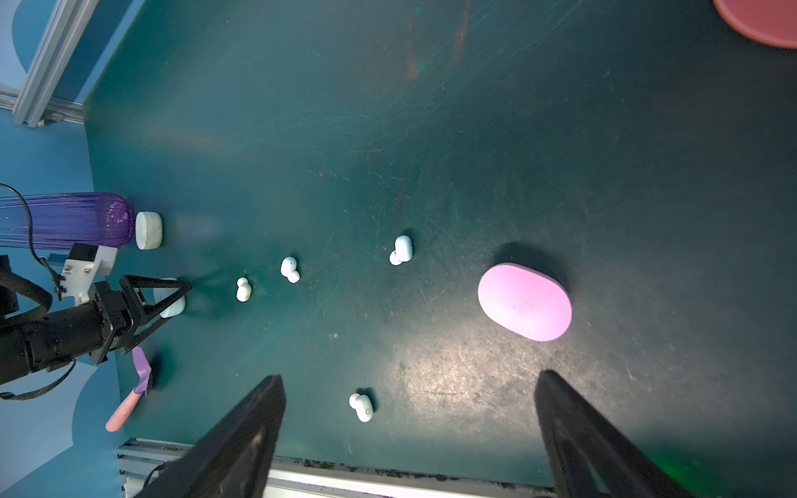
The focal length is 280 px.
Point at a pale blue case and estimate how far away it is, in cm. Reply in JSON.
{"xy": [174, 311], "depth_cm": 42.9}
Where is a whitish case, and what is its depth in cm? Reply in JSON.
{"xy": [148, 229], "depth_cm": 46.0}
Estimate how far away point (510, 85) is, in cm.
21.0
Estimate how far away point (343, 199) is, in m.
0.29
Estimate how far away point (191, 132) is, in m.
0.43
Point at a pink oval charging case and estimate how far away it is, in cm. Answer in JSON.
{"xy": [524, 301], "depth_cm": 18.2}
